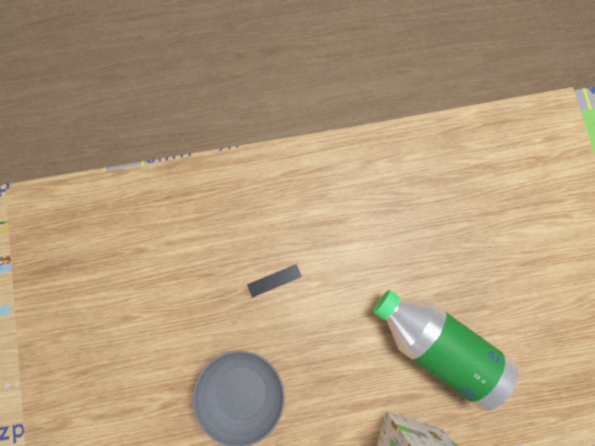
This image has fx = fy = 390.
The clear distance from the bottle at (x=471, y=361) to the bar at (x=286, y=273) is 0.085 metres.
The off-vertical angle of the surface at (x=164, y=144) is 90°.
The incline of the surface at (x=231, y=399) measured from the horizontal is 0°.
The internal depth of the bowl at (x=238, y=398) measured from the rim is 0.021 metres.
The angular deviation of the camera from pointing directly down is 9°.
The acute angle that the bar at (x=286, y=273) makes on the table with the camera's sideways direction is 23°.
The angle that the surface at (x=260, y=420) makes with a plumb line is 50°.
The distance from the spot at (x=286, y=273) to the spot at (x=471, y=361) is 0.206 metres.
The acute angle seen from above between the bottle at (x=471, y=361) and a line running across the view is 36°.
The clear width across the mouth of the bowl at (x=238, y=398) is 0.090 metres.
